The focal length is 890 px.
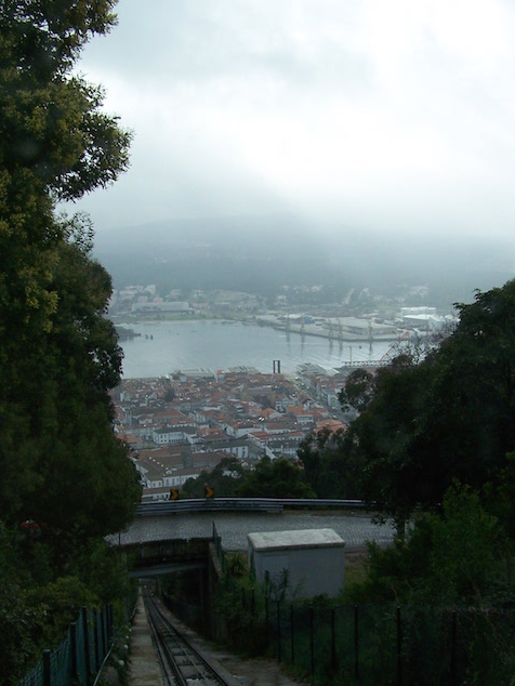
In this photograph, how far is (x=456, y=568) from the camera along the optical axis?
44.9ft

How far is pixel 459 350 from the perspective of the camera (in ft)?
76.8

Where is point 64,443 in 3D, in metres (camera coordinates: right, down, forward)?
(-5.18, 2.69, 23.94)

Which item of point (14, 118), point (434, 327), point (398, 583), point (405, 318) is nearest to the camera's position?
point (14, 118)

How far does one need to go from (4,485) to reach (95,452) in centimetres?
858

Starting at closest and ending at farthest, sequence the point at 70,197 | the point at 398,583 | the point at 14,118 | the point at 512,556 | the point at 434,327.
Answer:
the point at 14,118 → the point at 70,197 → the point at 512,556 → the point at 398,583 → the point at 434,327

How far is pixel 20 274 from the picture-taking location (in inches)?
383

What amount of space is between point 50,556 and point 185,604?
35749 millimetres

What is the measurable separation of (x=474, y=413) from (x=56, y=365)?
10650mm

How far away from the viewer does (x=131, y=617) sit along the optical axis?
135ft

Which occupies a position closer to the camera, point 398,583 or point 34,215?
point 34,215

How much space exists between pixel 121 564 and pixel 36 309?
1837cm

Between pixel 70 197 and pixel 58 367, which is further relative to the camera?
pixel 58 367

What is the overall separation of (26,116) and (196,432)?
5057 cm

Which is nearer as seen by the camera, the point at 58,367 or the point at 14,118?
the point at 14,118

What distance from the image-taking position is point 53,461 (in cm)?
2309

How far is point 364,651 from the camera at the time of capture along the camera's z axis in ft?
51.0

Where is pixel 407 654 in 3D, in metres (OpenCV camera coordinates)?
(2.22, 4.61, 13.02)

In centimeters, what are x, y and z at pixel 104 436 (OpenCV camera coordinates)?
(-485, 297, 2824)

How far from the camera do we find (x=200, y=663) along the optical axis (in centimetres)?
2514

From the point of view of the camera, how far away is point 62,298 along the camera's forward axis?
21.1 metres

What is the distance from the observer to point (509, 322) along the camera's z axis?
23.4m

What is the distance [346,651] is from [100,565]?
298 inches
